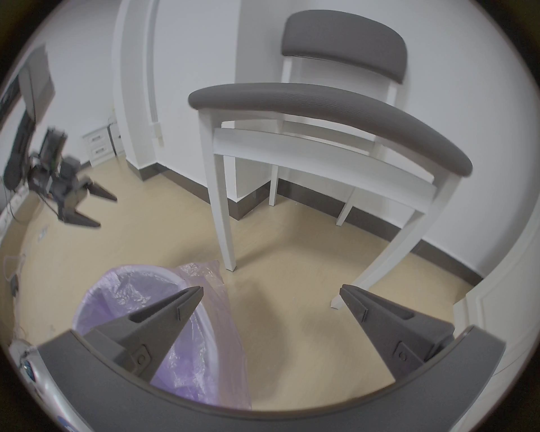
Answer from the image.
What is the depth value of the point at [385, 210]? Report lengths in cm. approx. 51.7 centimetres
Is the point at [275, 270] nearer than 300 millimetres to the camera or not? no
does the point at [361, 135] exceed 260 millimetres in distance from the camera yes
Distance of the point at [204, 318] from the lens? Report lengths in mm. approx. 128 millimetres
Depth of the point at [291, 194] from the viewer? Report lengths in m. approx. 0.732 metres
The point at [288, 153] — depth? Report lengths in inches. approx. 6.5 inches
